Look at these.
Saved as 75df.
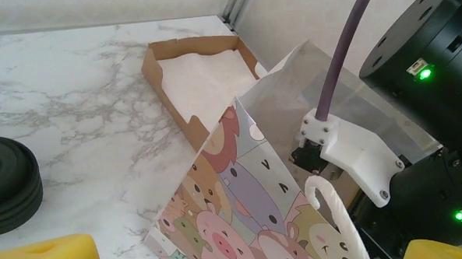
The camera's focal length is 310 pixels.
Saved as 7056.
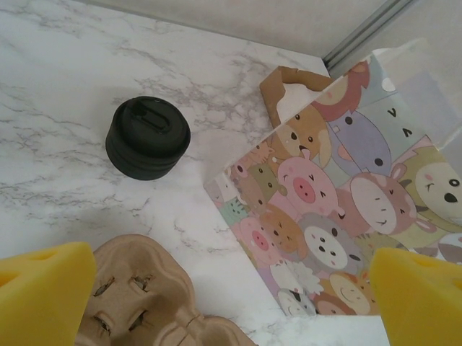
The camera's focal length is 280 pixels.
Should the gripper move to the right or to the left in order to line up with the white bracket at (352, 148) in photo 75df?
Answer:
right
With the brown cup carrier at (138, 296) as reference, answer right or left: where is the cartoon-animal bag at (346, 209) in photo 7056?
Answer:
right
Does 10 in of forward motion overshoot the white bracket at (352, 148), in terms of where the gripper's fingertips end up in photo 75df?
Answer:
yes
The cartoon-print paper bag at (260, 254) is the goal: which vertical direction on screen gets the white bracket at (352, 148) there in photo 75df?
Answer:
down
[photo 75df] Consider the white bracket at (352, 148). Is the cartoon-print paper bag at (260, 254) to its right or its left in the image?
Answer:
left
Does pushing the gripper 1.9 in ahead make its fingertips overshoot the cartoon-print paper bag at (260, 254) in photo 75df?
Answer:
no
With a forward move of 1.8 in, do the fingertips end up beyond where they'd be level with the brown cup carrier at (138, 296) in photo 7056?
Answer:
no
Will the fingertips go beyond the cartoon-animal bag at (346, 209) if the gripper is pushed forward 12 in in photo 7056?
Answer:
yes
